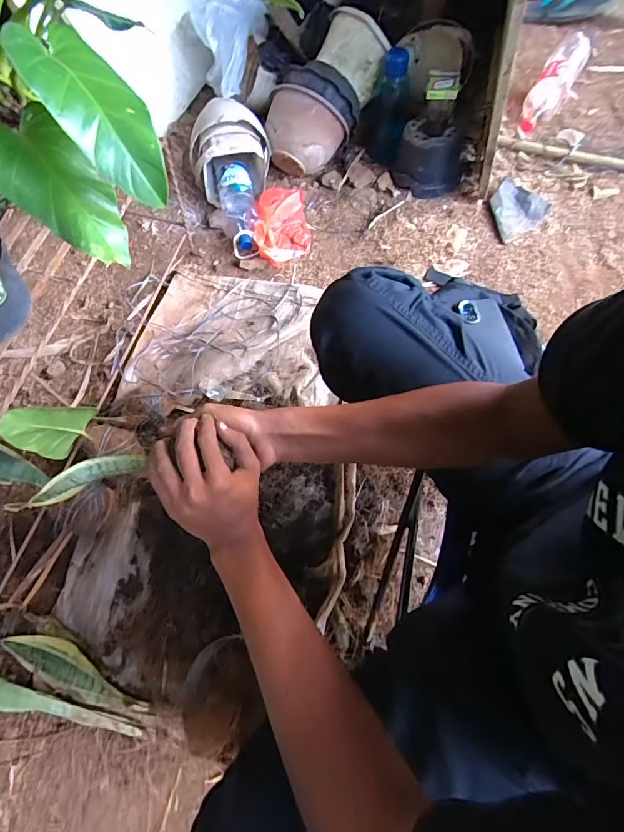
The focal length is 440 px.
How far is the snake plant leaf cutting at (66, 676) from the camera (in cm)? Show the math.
Edge pixels: (1, 641), (149, 713)
True size ≈ 26.4 cm
Apparent size = sqrt((149 - 1)^2 + (713 - 641)^2) = 165 px
Depth = focal length * true size / apparent size = 440 * 26.4 / 165 = 70.4 cm
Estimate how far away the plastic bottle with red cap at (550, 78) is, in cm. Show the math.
Edge pixels: (584, 32), (522, 139)
True size ≈ 30.8 cm
Apparent size = sqrt((584 - 522)^2 + (139 - 32)^2) = 124 px
Depth = focal length * true size / apparent size = 440 * 30.8 / 124 = 109.3 cm
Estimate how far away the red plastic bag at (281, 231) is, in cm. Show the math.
Edge pixels: (276, 187), (276, 267)
True size ≈ 19.3 cm
Apparent size = 267 - 187 = 80 px
Depth = focal length * true size / apparent size = 440 * 19.3 / 80 = 106.2 cm
